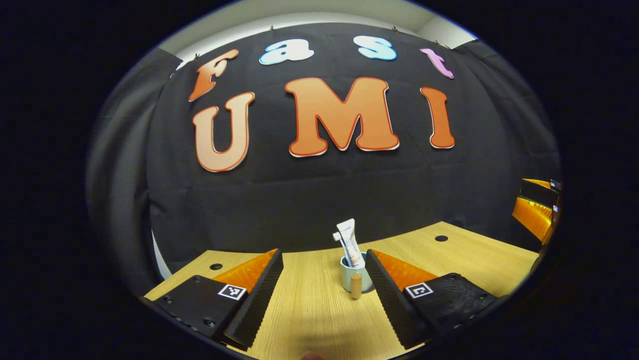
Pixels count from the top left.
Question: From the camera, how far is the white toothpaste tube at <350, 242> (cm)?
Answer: 37.3 centimetres

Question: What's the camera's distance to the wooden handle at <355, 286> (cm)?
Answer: 29.9 centimetres

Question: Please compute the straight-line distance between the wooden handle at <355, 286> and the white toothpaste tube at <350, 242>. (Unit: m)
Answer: 0.131 metres

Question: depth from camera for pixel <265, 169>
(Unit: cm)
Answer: 52.6 centimetres

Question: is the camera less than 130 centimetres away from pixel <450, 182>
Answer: yes

